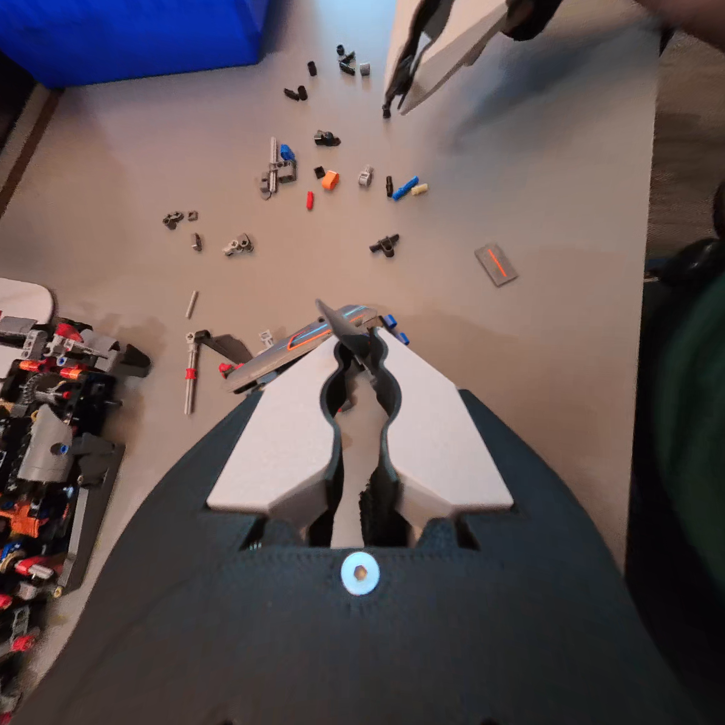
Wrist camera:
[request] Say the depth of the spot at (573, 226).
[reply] Around 21.4cm
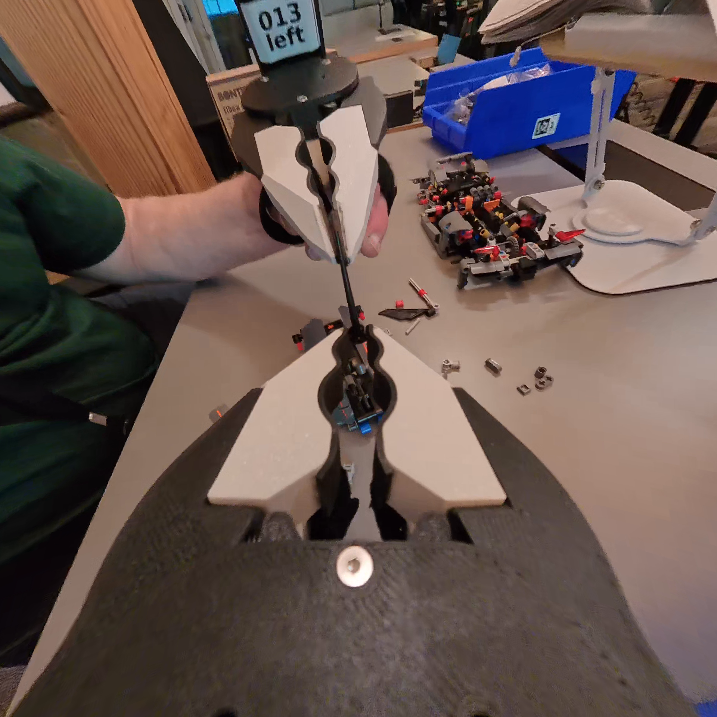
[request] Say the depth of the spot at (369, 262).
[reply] Around 39.6cm
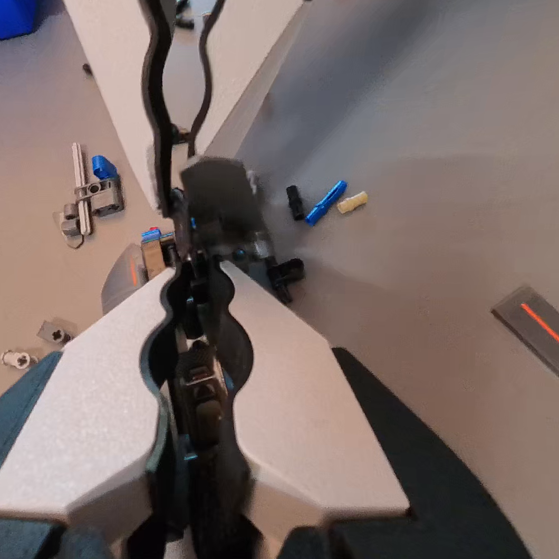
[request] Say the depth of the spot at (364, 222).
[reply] Around 19.6cm
